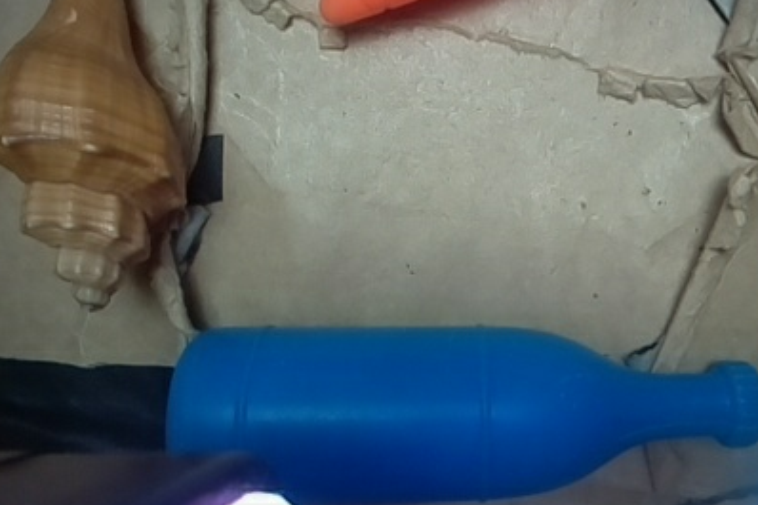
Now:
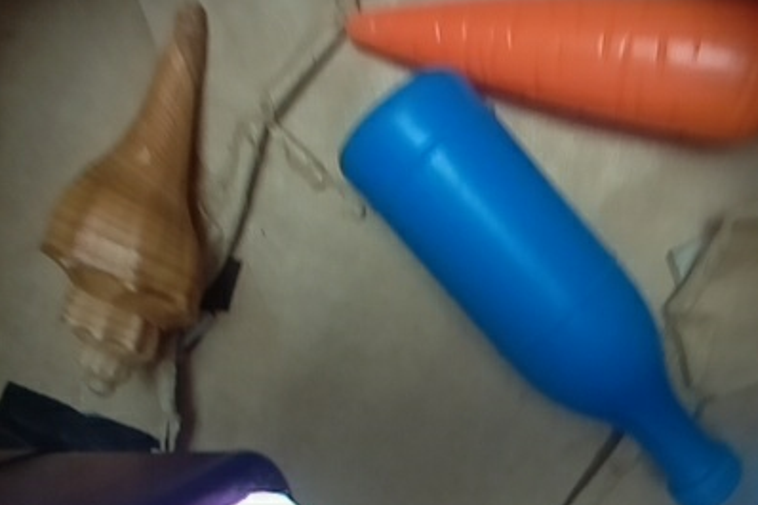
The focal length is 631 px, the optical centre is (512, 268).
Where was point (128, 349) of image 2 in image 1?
[110, 235]
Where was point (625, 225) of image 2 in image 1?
out of view
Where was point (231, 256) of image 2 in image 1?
[207, 129]
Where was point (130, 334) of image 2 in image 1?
[107, 216]
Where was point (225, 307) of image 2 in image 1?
[218, 196]
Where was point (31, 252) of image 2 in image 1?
out of view
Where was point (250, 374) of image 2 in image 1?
[269, 267]
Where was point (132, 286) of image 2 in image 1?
[91, 147]
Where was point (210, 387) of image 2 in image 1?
[228, 297]
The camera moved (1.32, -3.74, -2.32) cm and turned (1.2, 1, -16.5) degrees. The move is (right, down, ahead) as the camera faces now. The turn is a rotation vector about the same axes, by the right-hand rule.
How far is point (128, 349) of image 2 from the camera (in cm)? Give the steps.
Match in image 1: (110, 235)
Lens distortion: too large to triangulate
Depth ≈ 12.1 cm
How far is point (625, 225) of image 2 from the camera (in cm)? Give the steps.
Match in image 1: out of view, so can't triangulate
Depth ≈ 14.8 cm
